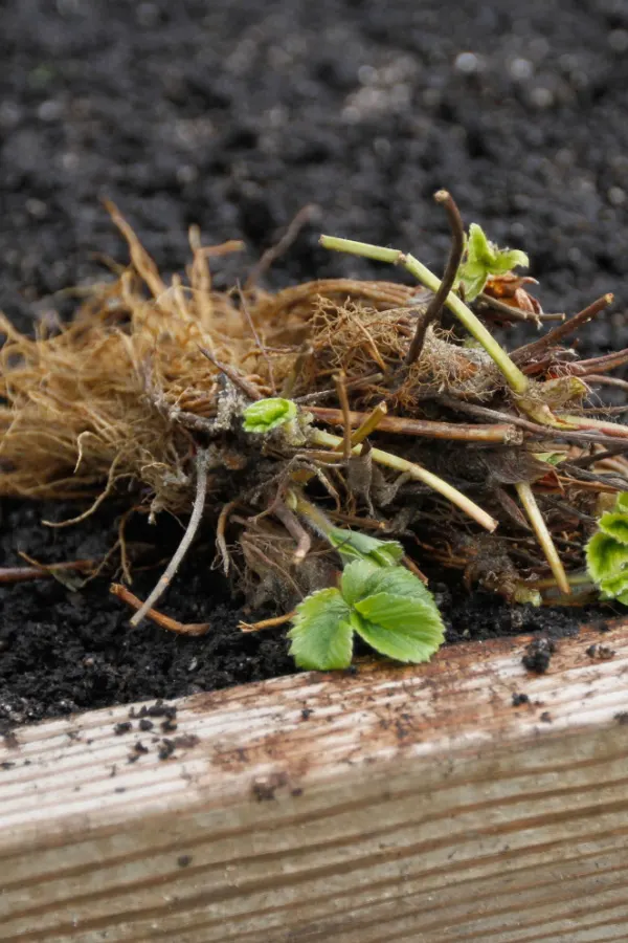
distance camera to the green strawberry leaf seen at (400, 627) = 13.9 inches.
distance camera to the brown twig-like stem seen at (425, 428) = 14.8 inches.
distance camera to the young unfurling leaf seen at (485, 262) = 14.8 inches.
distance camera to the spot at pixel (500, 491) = 15.0 inches.
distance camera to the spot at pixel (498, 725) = 13.2 inches.
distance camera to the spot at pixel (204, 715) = 13.5 inches.
